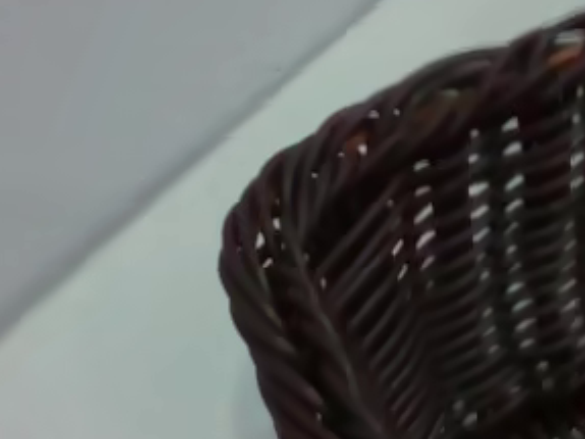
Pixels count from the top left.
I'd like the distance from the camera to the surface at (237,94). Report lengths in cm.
about 46.1 cm
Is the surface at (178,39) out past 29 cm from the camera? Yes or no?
yes
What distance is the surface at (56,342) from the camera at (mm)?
about 418 mm
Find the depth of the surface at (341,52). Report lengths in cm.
about 47.2 cm
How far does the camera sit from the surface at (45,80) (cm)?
about 40.6 cm
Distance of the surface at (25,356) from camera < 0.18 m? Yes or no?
no
